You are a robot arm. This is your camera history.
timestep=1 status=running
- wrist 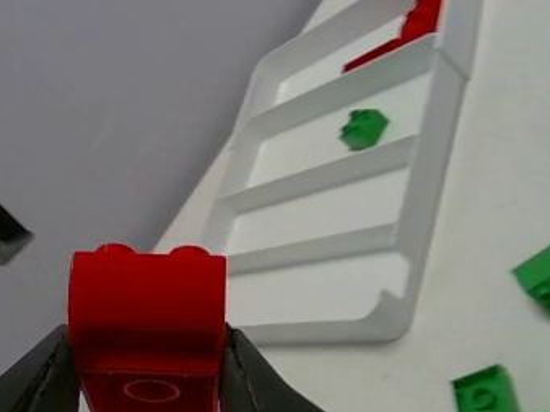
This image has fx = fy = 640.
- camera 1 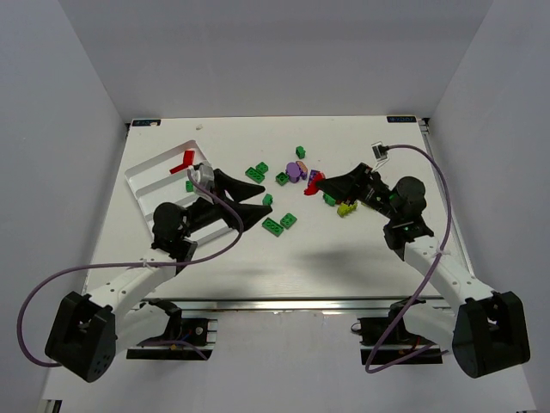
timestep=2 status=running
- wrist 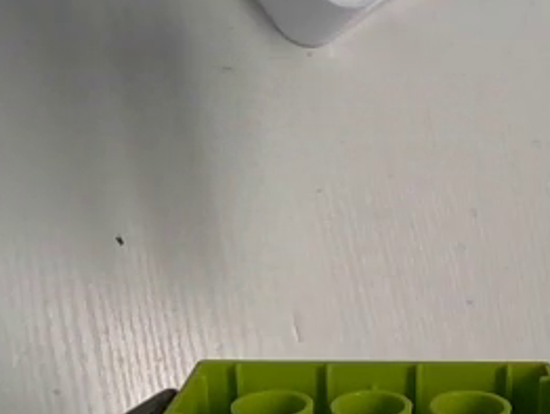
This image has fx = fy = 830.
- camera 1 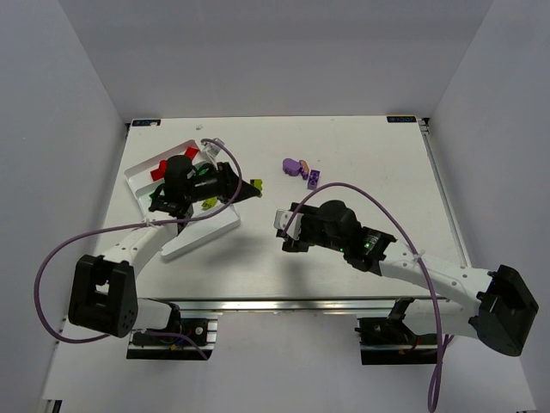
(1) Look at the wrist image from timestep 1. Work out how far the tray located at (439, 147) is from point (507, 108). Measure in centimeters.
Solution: Best guess: 5.4 cm.
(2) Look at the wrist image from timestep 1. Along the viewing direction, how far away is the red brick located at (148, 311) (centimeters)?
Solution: 12.3 cm.
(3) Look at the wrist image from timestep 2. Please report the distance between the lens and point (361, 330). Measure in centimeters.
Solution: 32.9 cm or so.
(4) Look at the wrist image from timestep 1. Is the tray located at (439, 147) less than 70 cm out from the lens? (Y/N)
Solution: Y
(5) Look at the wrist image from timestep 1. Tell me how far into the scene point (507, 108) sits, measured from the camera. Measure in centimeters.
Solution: Somewhere near 52.0 cm.
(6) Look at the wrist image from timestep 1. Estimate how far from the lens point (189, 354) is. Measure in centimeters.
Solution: 12.8 cm or so.
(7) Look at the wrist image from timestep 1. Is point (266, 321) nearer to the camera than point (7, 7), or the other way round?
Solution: Point (266, 321) is the nearer one.
